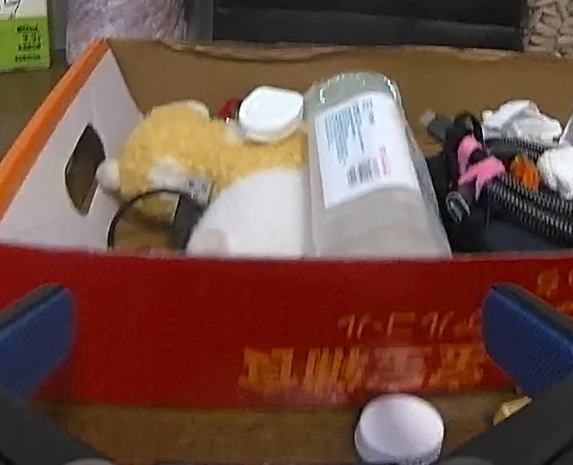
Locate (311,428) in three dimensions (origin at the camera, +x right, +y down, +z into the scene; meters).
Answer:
(0.009, 0.070, 0.220)

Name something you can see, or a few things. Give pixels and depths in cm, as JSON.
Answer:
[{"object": "cardboard box", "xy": [286, 312], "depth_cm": 19.6}, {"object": "small white cap", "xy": [401, 428], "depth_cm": 21.0}, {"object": "yellow plush toy", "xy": [191, 150], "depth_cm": 29.1}, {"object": "label", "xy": [367, 171], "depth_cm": 23.4}]

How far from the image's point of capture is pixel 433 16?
0.50 metres

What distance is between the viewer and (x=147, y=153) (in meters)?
0.29

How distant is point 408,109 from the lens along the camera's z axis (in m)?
0.40

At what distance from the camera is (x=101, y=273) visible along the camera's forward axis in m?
0.18

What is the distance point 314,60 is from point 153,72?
0.10 meters

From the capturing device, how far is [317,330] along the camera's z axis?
201 millimetres

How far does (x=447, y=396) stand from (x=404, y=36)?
354mm

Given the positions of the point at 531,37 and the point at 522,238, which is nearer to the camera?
the point at 522,238

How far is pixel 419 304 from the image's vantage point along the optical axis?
0.648ft

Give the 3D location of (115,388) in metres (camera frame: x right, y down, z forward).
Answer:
(-0.059, 0.056, 0.214)

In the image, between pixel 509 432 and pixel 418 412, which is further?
pixel 418 412

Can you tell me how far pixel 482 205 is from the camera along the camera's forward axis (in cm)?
28.1

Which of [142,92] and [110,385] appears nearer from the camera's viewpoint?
[110,385]

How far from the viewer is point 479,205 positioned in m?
0.28

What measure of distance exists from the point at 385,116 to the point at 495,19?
1.003 feet

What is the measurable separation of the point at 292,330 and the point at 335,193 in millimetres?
59
